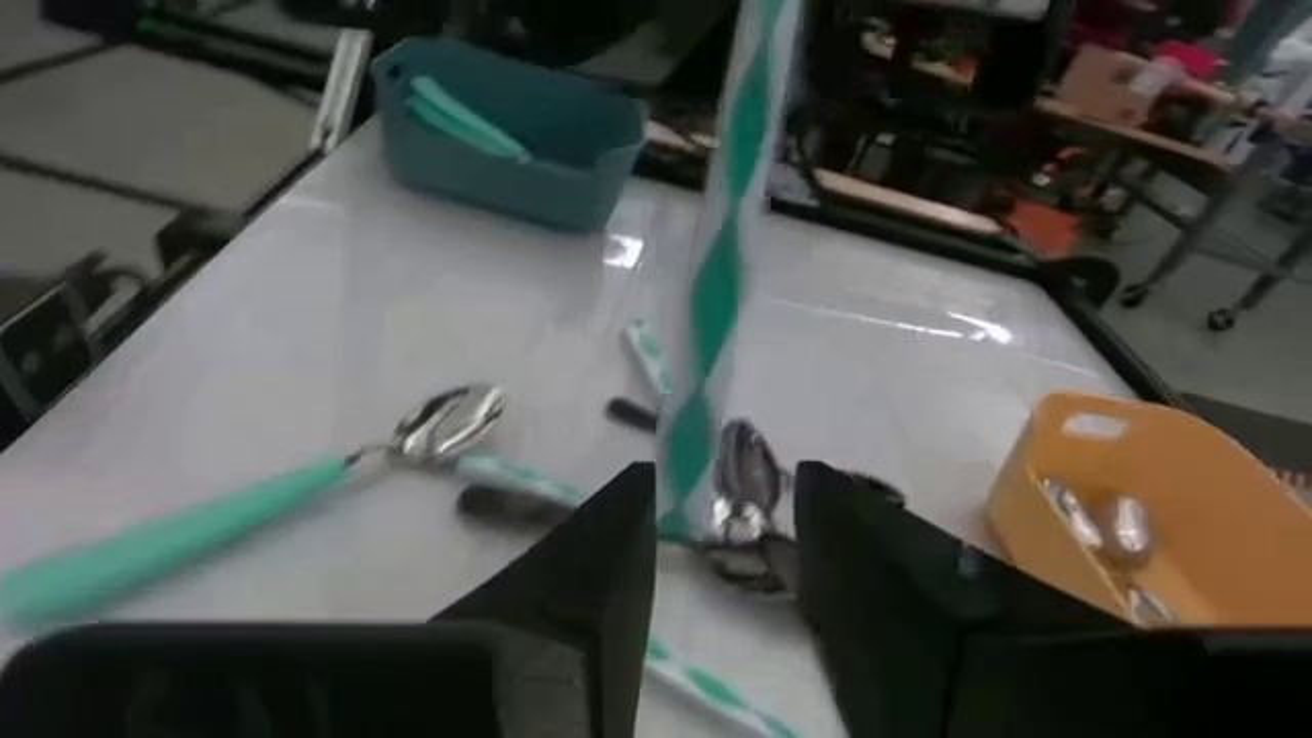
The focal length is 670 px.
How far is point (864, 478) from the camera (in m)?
0.37
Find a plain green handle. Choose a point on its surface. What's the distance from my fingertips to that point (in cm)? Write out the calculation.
Where the fingertips would meet: at (724, 484), depth: about 10.9 cm
Plain green handle: at (56, 587), depth: about 21.1 cm
Ahead = object depth - fingertip depth = 21.1 - 10.9 = 10.2 cm
Right of the fingertips: about -20.5 cm
Down from the fingertips: about 5.1 cm
Distance = sqrt(ahead^2 + right^2 + down^2) = sqrt(10.2^2 + (-20.5)^2 + 5.1^2) = 23.5 cm
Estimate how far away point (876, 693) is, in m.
0.07
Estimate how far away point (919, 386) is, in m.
0.49
